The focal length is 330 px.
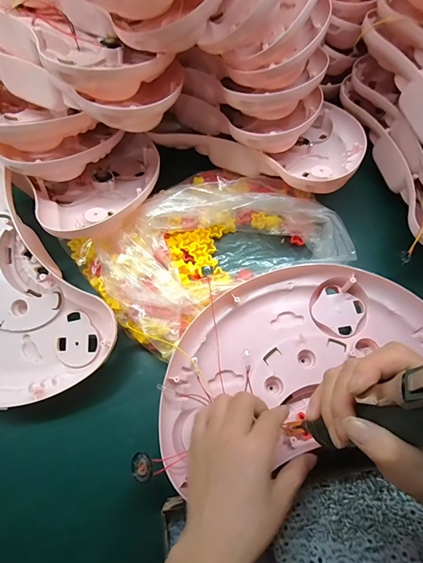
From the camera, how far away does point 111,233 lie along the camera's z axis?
42.0 cm

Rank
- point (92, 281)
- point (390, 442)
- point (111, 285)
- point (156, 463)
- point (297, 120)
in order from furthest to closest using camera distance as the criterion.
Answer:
point (297, 120) > point (92, 281) > point (111, 285) > point (156, 463) > point (390, 442)

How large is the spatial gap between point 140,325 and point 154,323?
17 mm

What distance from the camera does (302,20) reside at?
0.370 m

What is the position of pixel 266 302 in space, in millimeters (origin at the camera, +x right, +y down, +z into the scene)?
(67, 26, 407)

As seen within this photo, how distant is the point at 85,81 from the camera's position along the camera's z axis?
0.318 meters

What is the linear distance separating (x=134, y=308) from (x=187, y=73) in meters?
0.341

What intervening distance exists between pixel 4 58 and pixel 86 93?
13.9 cm

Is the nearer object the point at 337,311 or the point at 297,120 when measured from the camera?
the point at 337,311

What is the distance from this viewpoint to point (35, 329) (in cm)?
40.9

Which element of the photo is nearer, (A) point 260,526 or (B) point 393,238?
(A) point 260,526

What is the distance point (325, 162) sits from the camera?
1.585ft

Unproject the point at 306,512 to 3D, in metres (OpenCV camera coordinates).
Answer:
(0.092, 0.225, 0.323)

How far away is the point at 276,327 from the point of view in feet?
1.325

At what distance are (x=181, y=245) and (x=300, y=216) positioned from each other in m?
0.164

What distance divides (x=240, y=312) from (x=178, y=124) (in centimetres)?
35.5

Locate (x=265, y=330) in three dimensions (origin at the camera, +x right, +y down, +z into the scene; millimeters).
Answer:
(66, 60, 400)

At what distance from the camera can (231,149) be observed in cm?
47.9

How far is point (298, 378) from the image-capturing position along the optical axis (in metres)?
0.377

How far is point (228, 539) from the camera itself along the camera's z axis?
0.245 metres

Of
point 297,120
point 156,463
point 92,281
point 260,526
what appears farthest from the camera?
point 297,120

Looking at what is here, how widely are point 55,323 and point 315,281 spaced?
12.76 inches

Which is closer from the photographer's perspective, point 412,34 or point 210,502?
point 210,502
